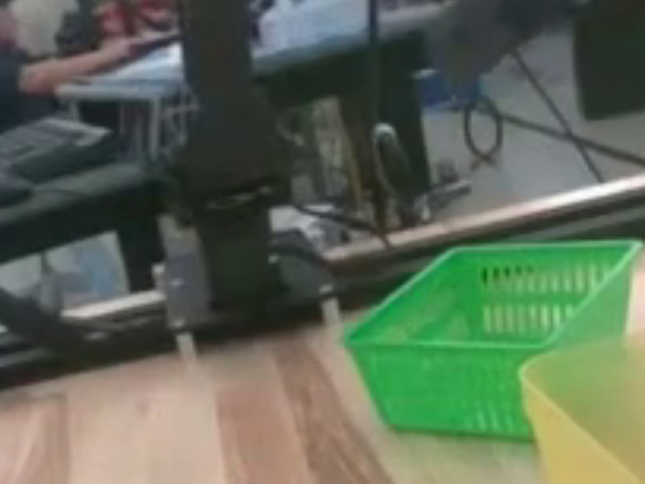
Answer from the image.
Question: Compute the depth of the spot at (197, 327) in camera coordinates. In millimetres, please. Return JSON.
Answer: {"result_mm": 748}

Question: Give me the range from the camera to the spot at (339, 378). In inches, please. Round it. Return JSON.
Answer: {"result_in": 26}

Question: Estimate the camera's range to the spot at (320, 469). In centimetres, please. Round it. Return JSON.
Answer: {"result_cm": 53}

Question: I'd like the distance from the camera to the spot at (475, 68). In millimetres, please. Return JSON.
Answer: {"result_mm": 304}

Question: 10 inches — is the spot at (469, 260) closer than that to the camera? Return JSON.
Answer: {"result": false}

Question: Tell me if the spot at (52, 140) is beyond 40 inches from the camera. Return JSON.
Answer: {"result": true}

